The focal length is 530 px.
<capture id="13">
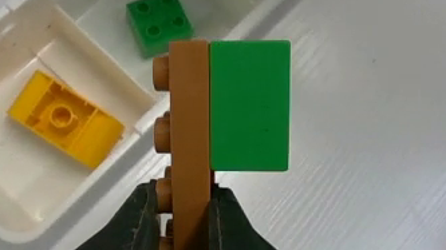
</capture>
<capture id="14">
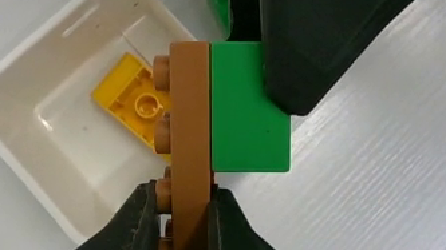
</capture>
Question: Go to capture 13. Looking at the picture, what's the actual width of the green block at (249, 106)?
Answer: About 18 millimeters.

